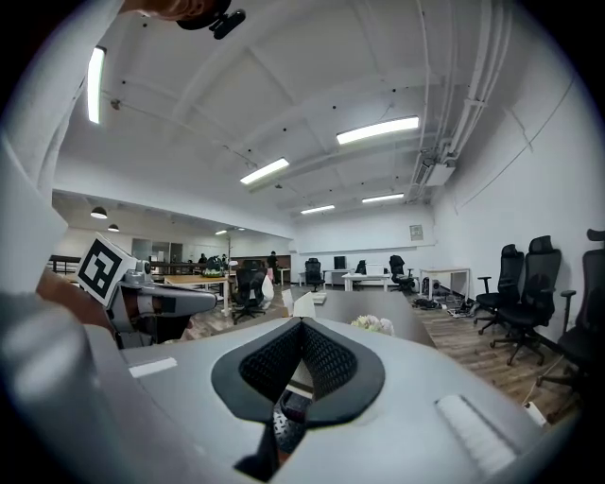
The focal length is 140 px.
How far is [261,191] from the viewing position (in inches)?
178.74

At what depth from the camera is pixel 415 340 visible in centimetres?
37.1

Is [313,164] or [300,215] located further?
[300,215]

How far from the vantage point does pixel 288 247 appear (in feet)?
21.33

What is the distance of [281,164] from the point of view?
92.13 inches

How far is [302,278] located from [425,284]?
442.7cm

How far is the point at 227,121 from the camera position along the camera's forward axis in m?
2.05

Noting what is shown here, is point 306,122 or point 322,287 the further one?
point 322,287

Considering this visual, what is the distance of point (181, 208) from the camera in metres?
2.65

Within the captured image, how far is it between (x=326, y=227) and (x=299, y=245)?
58.16 inches

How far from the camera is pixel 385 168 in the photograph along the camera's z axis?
10.519 ft

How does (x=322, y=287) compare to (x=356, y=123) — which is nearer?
(x=356, y=123)

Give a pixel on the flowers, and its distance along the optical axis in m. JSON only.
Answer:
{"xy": [373, 324], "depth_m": 0.423}

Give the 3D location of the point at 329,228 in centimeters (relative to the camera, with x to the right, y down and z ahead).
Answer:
(110.2, -71.0, 574.6)

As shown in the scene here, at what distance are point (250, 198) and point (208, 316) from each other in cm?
359.1

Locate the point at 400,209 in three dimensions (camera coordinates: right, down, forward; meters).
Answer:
(3.510, -1.305, 4.464)

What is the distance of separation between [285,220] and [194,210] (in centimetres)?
347.3

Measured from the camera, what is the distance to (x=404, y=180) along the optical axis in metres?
3.52
